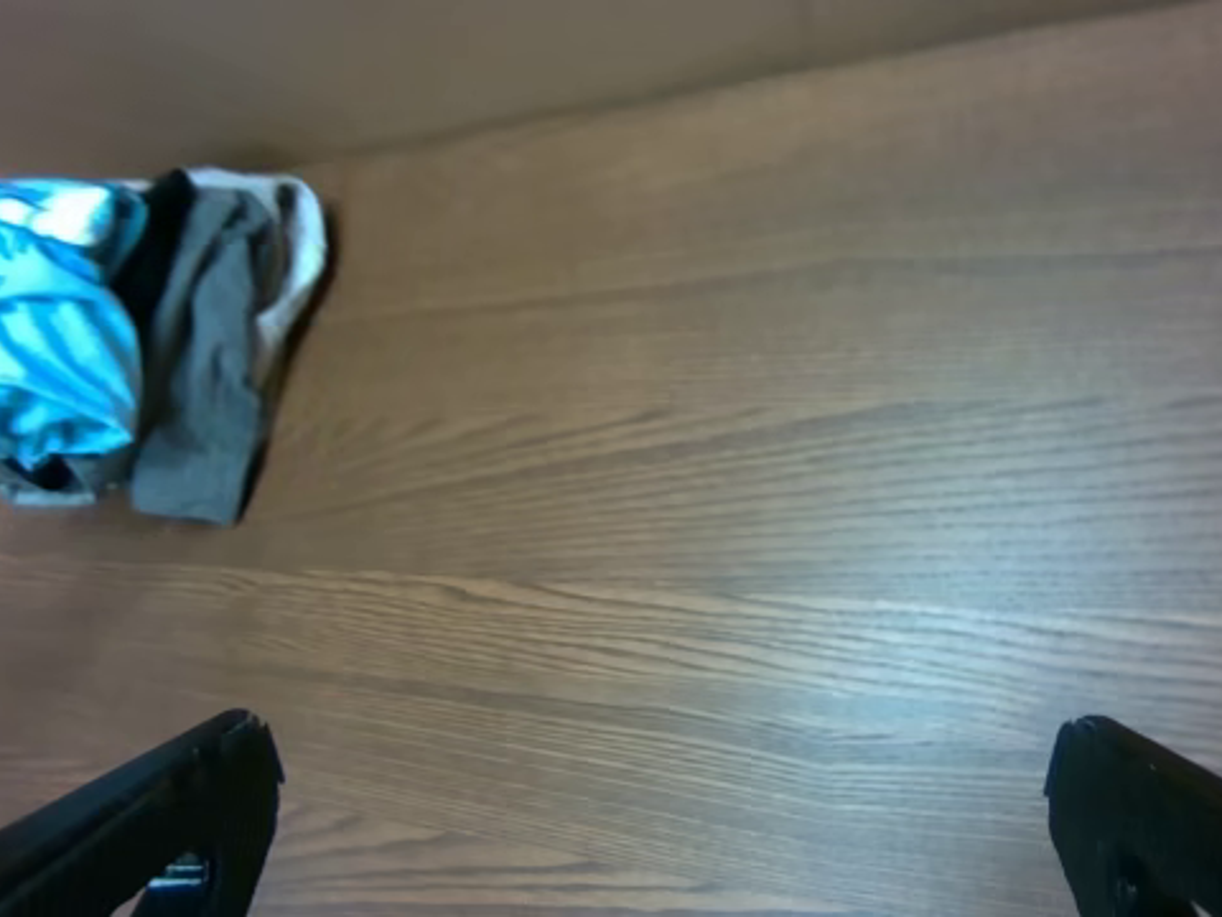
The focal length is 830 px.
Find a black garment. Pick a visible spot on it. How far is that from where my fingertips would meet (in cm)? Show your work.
Where the fingertips would meet: at (660, 758), depth ≈ 9.5 cm
Black garment: at (169, 199), depth ≈ 61.9 cm
Forward = object depth − fingertip depth = 61.9 − 9.5 = 52.4 cm
Right of the fingertips ≈ -37.2 cm
Down from the fingertips ≈ -22.7 cm
Straight-line distance = √(forward² + right² + down²) = √(52.4² + (-37.2)² + (-22.7)²) = 68.2 cm
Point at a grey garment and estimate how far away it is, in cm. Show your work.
Pixel: (202, 424)
Edge pixels: (191, 517), (229, 191)
Span in the image = √((229 − 191)² + (517 − 191)²) = 328 px
True span ≈ 25.6 cm
Depth = focal length × true span / span in the image = 830 × 25.6 / 328 = 64.8 cm
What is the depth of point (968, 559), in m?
0.462
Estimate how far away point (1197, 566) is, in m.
0.421
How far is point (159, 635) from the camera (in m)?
0.673
